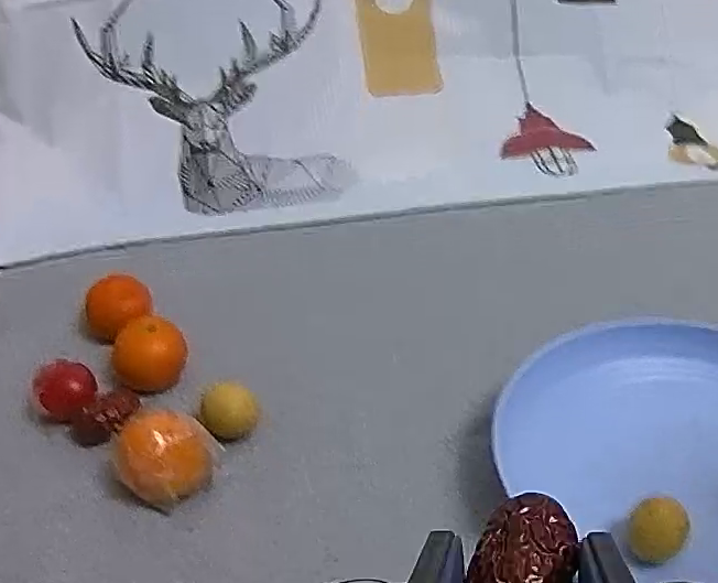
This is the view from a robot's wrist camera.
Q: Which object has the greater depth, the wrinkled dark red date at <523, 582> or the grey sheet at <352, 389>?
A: The grey sheet is further.
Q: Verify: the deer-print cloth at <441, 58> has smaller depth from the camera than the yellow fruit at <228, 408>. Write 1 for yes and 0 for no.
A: 0
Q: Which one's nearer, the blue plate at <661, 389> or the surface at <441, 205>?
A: Should be the blue plate at <661, 389>.
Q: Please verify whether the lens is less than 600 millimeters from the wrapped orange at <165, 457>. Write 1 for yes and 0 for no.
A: 1
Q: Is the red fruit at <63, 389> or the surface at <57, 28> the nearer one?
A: Looks like the red fruit at <63, 389>.
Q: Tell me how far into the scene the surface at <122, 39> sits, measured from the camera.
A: It's roughly 582 millimeters from the lens.
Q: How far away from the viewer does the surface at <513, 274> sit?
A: I'd say 487 millimeters.
